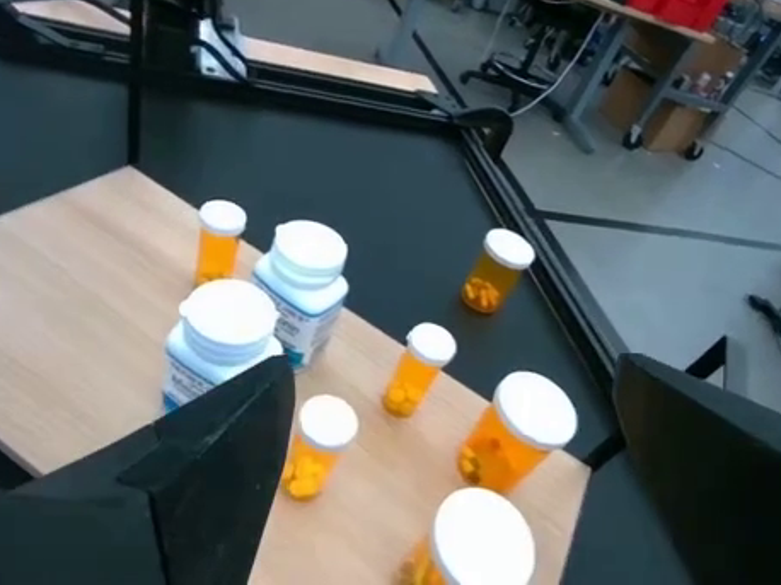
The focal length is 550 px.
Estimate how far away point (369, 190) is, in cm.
59.0
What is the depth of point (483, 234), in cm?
60.3
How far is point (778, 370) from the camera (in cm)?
223.3
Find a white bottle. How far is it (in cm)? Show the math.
Position in the image: (297, 270)
Endpoints: (253, 274), (340, 309)
Size in pixels = sqrt((340 - 253)^2 + (309 - 274)^2) = 94 px
Physical size ≈ 5.2 cm
Depth = focal length * physical size / size in pixels = 550 * 5.2 / 94 = 30.4 cm
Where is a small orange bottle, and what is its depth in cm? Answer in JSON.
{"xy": [428, 343], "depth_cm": 30.6}
